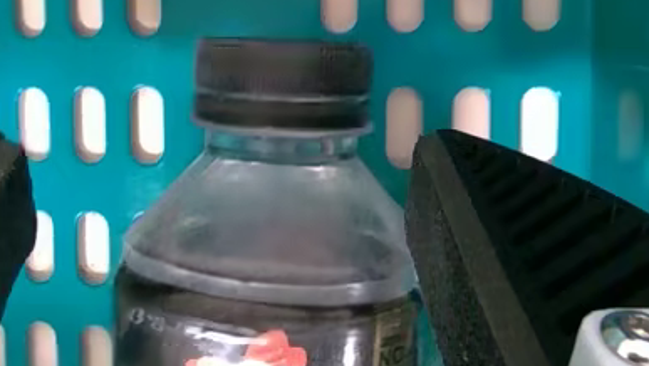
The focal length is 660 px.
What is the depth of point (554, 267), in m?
0.08
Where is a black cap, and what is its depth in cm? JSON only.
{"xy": [254, 84], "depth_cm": 13.4}
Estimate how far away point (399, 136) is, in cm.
18.1
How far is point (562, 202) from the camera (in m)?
0.09
